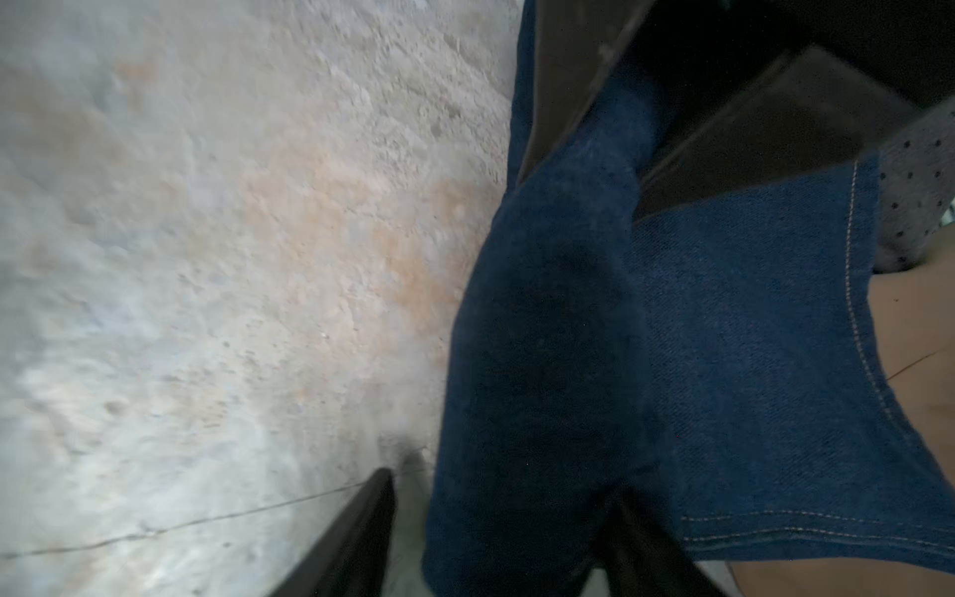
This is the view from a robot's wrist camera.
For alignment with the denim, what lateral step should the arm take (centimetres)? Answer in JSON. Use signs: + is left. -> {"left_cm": -7.8}
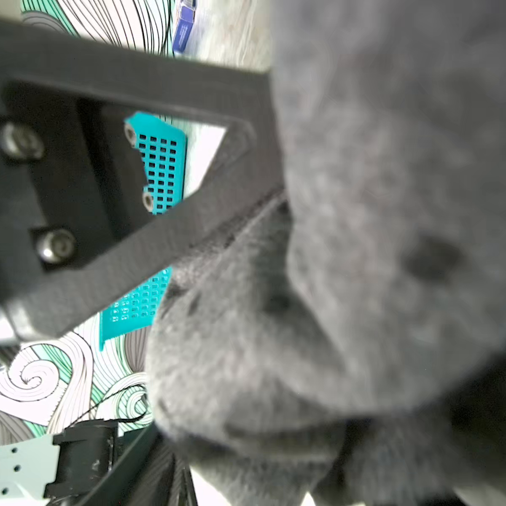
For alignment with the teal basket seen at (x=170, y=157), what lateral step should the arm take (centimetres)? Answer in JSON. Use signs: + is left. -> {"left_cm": 13.9}
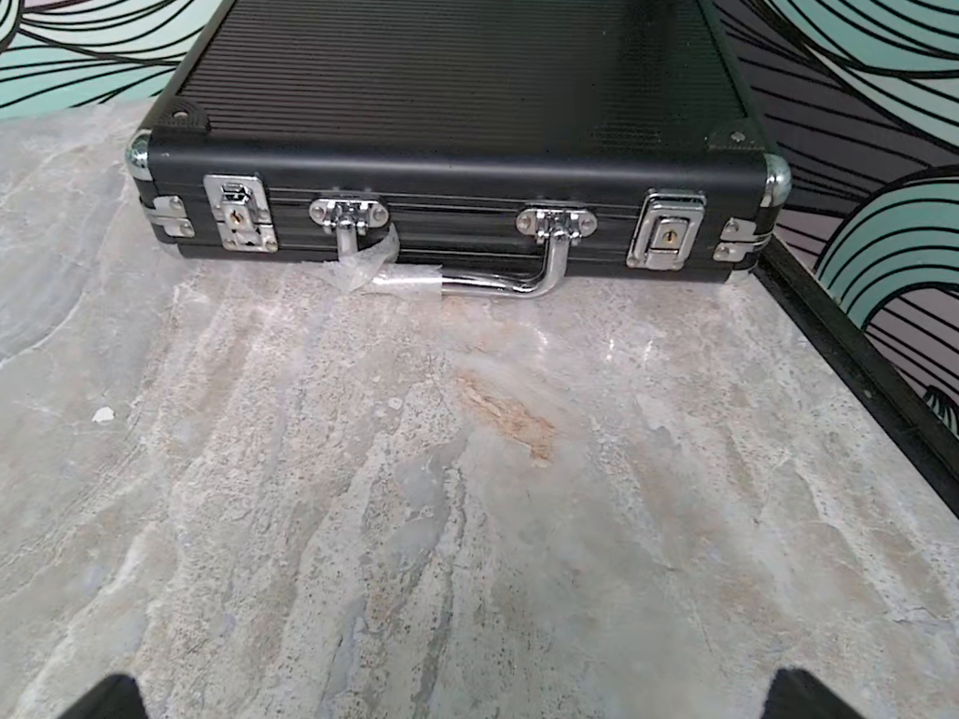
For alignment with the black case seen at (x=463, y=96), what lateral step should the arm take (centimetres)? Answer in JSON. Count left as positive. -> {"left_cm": -1.3}
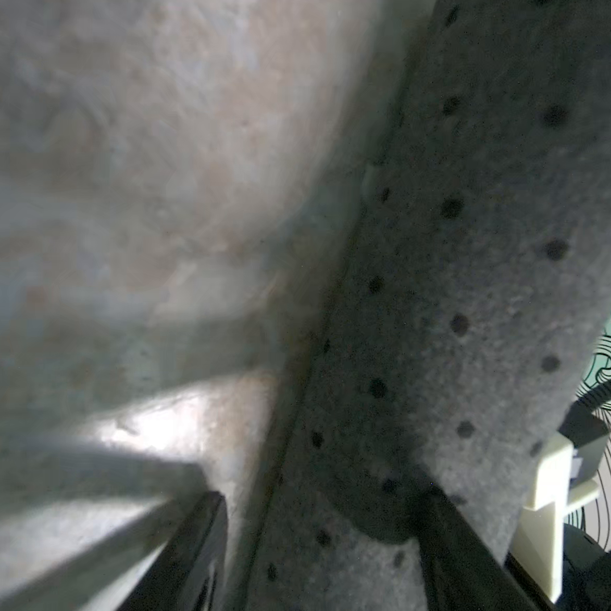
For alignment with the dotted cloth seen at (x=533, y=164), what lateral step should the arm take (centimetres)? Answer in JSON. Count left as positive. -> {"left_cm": -4.4}
